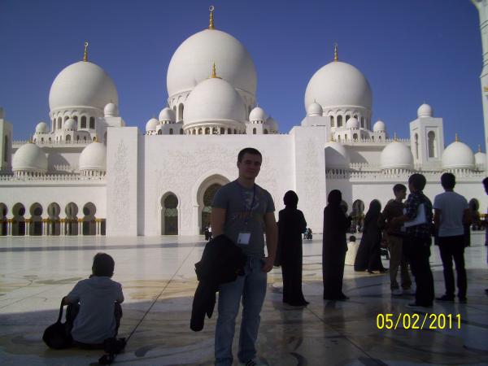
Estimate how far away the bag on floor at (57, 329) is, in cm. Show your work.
Edges: (61, 300), (70, 345)
True span: about 27.8 cm
Span in pixels = sqrt((70 - 61)^2 + (345 - 300)^2) = 46 px
Focal length: about 450 px
Distance = focal length * true span / span in pixels = 450 * 27.8 / 46 = 272.0 cm
